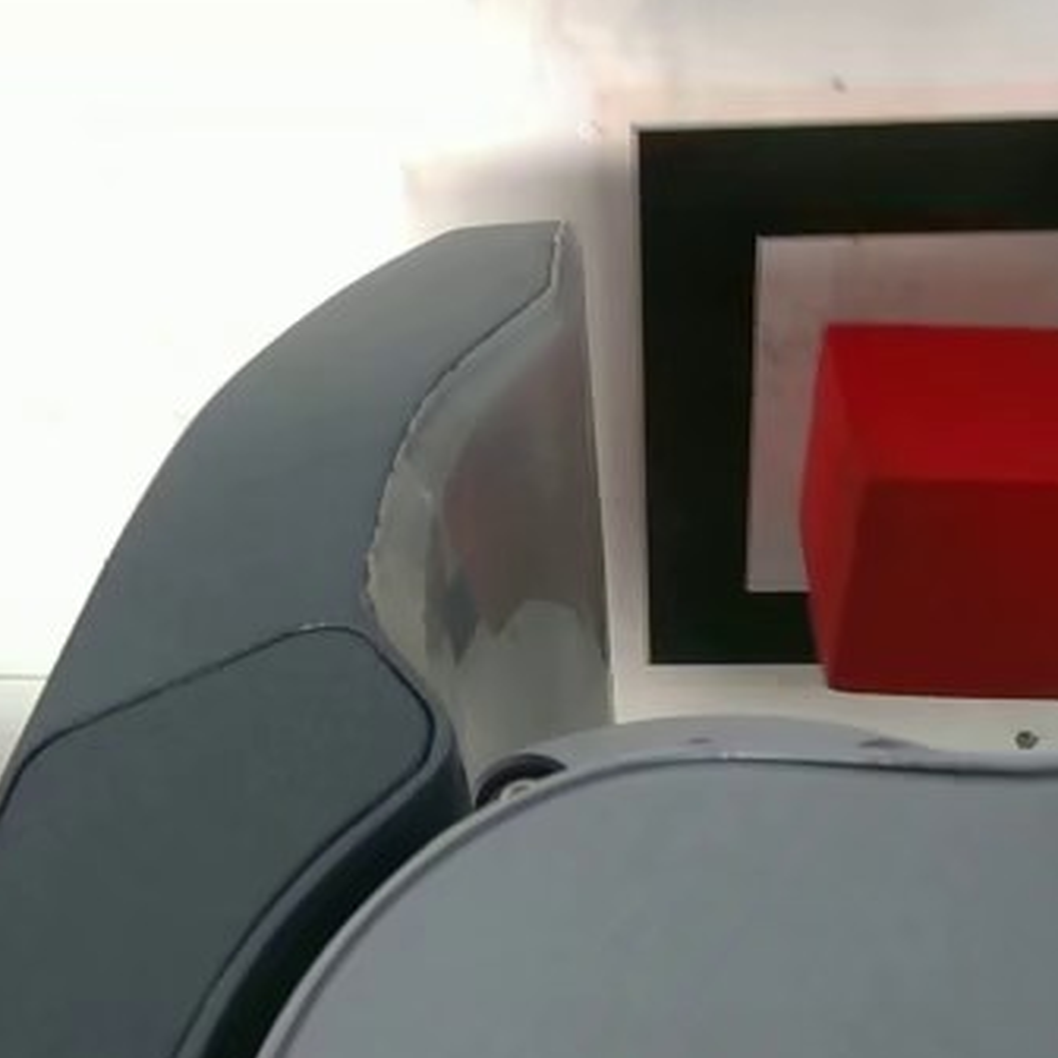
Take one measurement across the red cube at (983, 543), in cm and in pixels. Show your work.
Real span ≈ 5.4 cm
Endpoints: (980, 698), (989, 329)
Span in the image = √((989 − 980)² + (698 − 329)²) = 369 px
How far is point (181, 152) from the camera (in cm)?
18.1
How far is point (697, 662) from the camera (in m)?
0.23
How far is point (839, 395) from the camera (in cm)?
17.6
